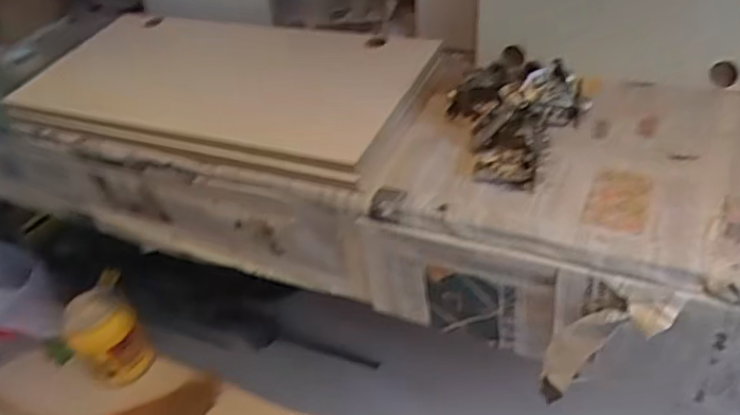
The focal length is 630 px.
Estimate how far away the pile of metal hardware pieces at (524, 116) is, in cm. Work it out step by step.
Opposite edges: (561, 59), (475, 180)
Physical span ≈ 18.9 cm
Span in pixels = sqrt((561 - 475)^2 + (180 - 59)^2) = 148 px
Distance from the camera = focal length * physical span / span in pixels = 630 * 18.9 / 148 = 80.5 cm
